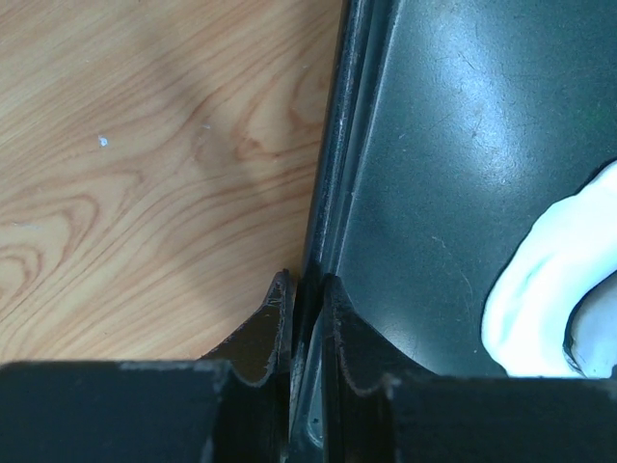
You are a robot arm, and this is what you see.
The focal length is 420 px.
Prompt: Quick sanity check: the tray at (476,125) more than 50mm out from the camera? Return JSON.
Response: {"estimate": true}

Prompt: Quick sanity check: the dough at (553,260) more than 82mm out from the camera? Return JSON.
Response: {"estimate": true}

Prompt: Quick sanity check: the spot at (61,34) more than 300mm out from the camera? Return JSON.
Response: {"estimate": false}

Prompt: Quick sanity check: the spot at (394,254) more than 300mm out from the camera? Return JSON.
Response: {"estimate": false}

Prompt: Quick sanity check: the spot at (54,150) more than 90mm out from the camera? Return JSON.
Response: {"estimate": true}

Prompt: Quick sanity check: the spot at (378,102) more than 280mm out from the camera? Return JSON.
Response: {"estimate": false}

